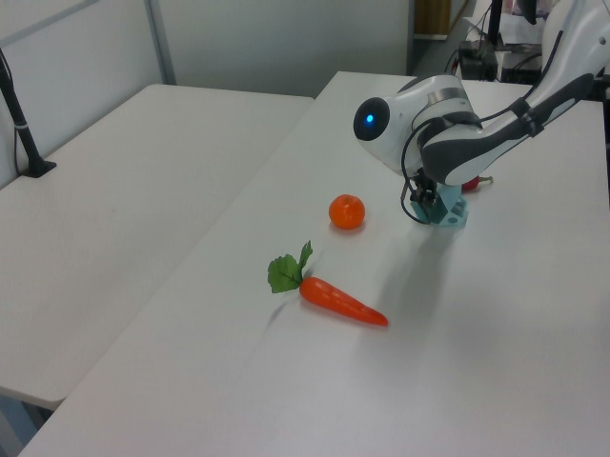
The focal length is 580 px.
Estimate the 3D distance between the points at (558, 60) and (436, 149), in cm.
20.0
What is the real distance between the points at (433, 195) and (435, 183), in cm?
2.9
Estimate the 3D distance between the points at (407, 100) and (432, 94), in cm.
3.8
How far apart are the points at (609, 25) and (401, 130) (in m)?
0.308
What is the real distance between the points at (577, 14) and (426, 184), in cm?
40.0
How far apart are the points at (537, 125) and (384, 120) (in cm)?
21.7
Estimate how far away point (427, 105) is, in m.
0.880
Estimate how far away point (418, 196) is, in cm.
109.6
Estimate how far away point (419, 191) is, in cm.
109.7
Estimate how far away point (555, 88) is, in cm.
79.9
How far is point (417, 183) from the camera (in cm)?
109.2
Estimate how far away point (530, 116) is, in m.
0.813
